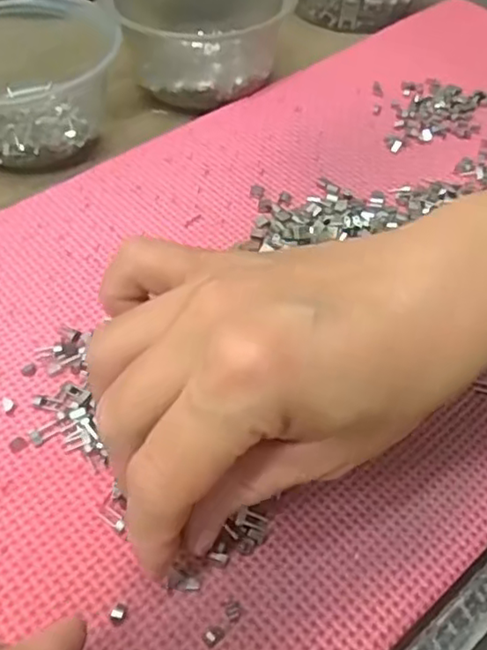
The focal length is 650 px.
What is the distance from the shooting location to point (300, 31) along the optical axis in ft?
1.61

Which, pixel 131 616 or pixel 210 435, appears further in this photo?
pixel 131 616

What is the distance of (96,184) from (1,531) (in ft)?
0.63

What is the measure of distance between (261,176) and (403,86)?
12.5 centimetres

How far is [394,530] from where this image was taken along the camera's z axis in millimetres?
232

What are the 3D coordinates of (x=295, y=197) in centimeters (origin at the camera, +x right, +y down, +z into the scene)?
(2.8, -6.7, 34.7)

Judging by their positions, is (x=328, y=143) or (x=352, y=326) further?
(x=328, y=143)

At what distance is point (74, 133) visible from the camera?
380mm

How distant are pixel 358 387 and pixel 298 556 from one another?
0.289 ft

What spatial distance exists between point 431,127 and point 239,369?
11.25 inches

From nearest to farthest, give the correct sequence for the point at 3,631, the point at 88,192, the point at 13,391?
the point at 3,631 < the point at 13,391 < the point at 88,192

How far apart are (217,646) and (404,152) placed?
0.920 feet

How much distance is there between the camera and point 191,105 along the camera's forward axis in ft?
1.33

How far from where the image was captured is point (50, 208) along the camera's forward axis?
34.0 cm

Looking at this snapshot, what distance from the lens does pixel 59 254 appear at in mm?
320

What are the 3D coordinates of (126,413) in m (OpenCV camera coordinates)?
(-0.032, 0.025, 0.184)

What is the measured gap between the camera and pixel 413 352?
6.65 inches

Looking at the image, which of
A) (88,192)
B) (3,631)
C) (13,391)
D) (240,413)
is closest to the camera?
(240,413)

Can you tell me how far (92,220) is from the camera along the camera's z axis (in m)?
0.34

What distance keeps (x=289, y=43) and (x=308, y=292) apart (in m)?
0.36

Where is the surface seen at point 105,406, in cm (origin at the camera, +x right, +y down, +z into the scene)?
(-3.9, 2.3, 18.8)

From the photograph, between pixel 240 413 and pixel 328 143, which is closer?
pixel 240 413

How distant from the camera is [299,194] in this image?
34.9cm
